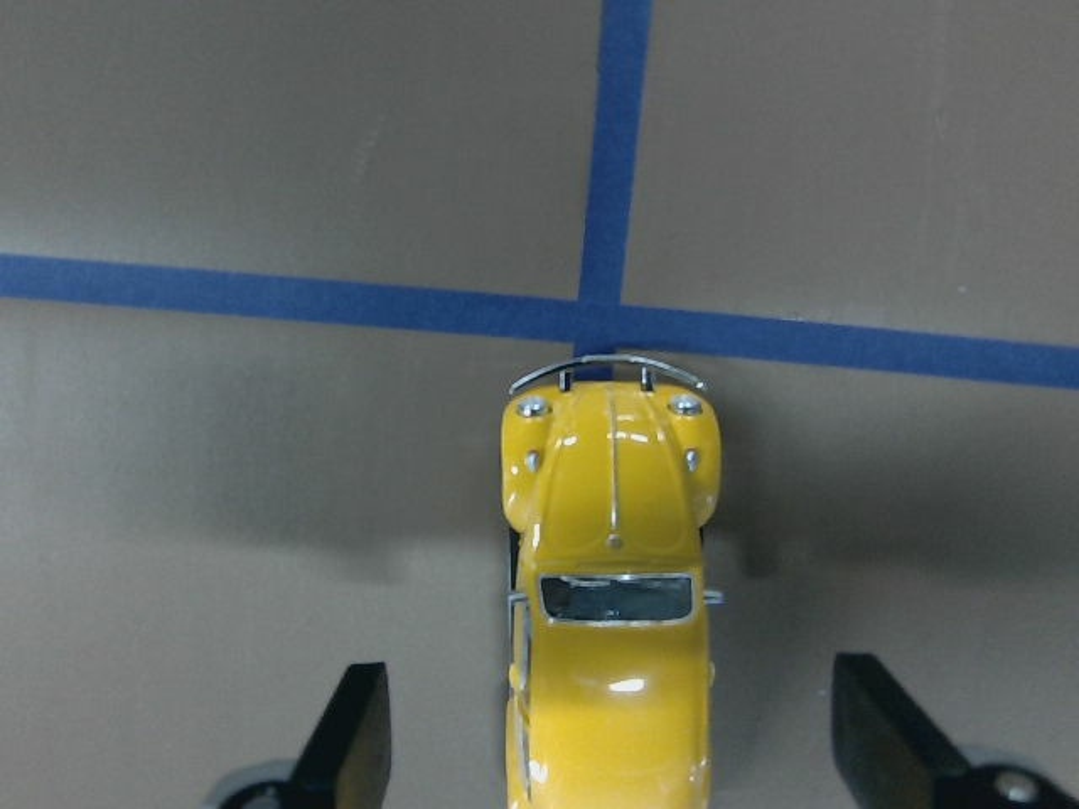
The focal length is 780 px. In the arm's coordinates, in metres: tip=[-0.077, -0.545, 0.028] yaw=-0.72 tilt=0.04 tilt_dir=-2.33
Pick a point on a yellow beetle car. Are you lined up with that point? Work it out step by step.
Yellow beetle car: pixel (609, 462)
Going straight down, the gripper lands at: (604, 687)
Error right in the image ≈ 0.002 m
Error up in the image ≈ 0.046 m
Image right, in the arm's axes = (cos(yaw), sin(yaw)) = (cos(-0.72), sin(-0.72)) = (0.752, -0.659)
Image up, in the arm's axes = (-sin(yaw), cos(yaw)) = (0.659, 0.752)
Move = error right × image right + error up × image up = 0.002 × (0.752, -0.659) + 0.046 × (0.659, 0.752) = (0.032, 0.033) m
Target = tip + move = (-0.077, -0.545) + (0.032, 0.033) = (-0.045, -0.512) m
Length of the move = √(0.032² + 0.033²) = 0.046 m
Lined up (within 0.02 m)? 0.046 ≥ 0.02, so no
